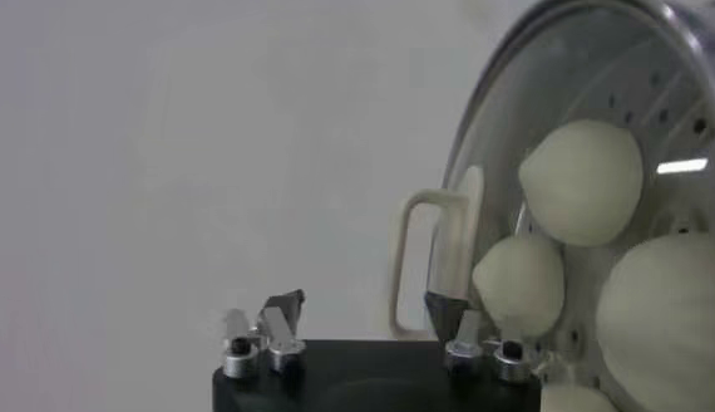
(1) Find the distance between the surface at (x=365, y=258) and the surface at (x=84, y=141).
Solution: 0.442 m.
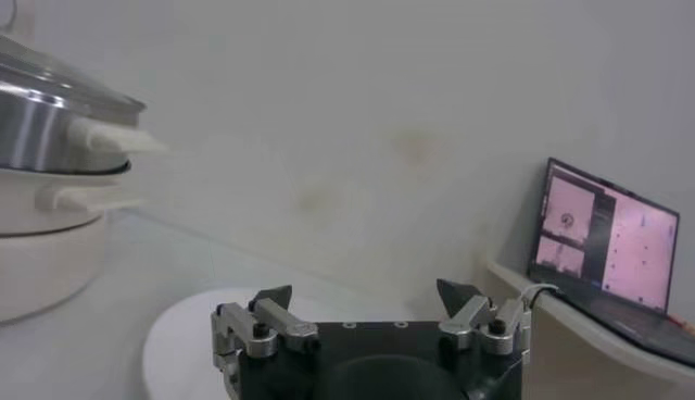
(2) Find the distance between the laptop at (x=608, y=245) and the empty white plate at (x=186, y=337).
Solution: 0.832 m.
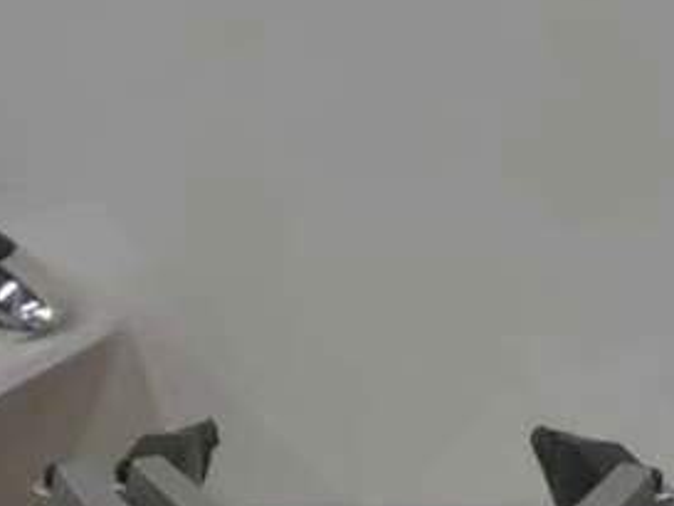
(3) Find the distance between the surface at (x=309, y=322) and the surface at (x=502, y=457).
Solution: 0.209 m.
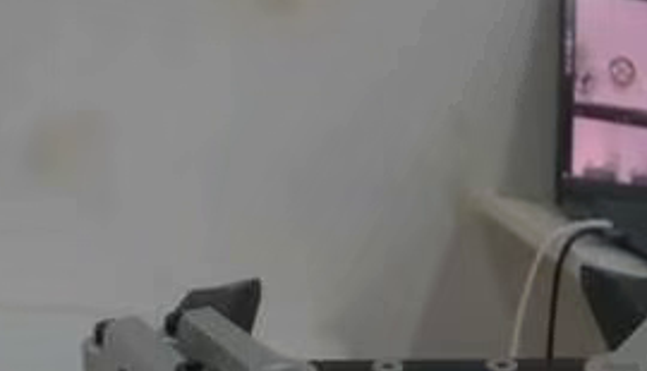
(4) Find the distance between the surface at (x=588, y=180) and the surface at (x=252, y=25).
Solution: 0.345 m.
